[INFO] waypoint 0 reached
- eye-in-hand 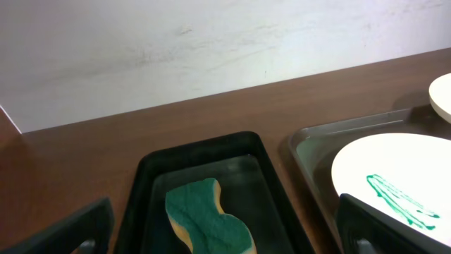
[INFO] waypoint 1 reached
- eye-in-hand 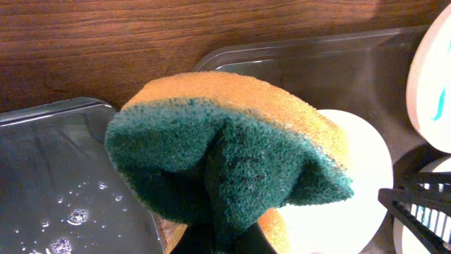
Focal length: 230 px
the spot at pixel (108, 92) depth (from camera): 19.1 centimeters.
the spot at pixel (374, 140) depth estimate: 24.1 centimeters.
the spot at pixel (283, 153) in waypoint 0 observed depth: 35.4 centimeters.
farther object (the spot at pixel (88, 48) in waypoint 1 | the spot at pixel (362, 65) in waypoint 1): The spot at pixel (362, 65) in waypoint 1.
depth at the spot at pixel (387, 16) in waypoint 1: 23.5 centimeters.
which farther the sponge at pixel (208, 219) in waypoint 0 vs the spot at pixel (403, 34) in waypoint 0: The spot at pixel (403, 34) in waypoint 0.
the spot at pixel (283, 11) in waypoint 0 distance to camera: 53.7 centimeters.
